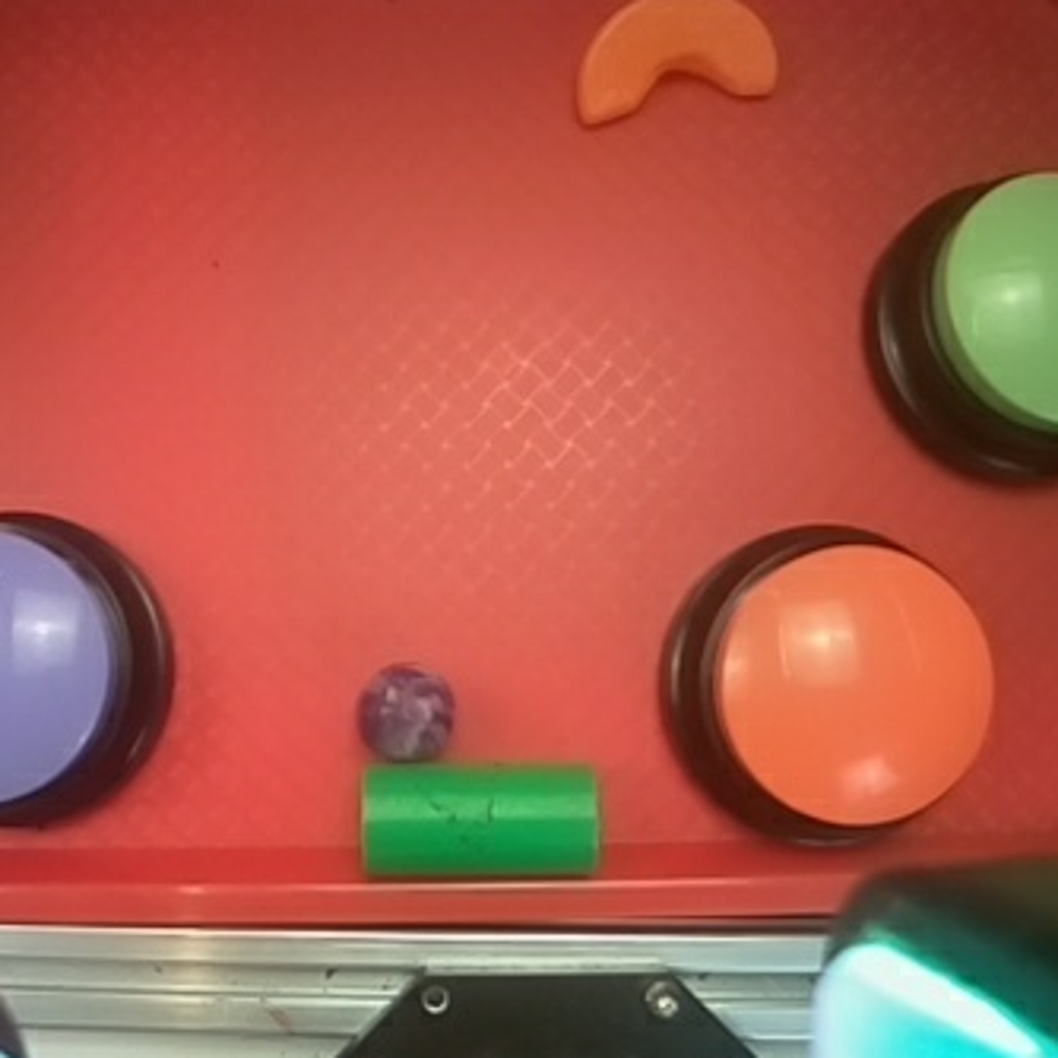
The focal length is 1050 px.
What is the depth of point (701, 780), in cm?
28.4
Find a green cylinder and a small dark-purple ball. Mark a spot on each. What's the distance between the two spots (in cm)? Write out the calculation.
Green cylinder: pixel (476, 818), depth ≈ 26.3 cm
Small dark-purple ball: pixel (403, 711), depth ≈ 27.3 cm
Difference across the image ≈ 3.3 cm
Depth difference = 27.3 - 26.3 = 1.0 cm
Distance = sqrt(difference across the image^2 + depth difference^2) = sqrt(3.3^2 + 1.0^2) = 3.4 cm
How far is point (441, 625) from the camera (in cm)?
29.3
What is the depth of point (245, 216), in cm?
30.0
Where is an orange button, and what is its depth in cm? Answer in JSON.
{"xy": [850, 685], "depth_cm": 25.7}
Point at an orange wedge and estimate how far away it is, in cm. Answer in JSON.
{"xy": [676, 55], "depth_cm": 30.2}
